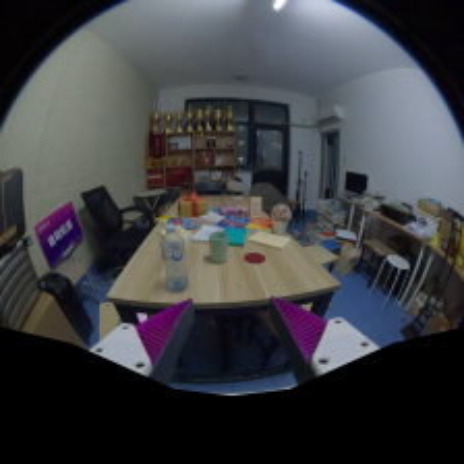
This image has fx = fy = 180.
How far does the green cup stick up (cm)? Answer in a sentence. It's 10.2 centimetres tall.
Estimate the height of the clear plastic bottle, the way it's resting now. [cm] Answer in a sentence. It's 18.6 centimetres tall.
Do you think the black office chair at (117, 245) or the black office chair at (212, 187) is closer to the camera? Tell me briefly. The black office chair at (117, 245), I think.
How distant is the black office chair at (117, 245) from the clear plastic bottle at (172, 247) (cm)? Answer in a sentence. I get 127.7 centimetres.
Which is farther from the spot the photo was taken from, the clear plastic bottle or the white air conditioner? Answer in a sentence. I'd go with the white air conditioner.
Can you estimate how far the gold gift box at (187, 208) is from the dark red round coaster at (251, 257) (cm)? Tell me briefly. About 67.4 centimetres apart.
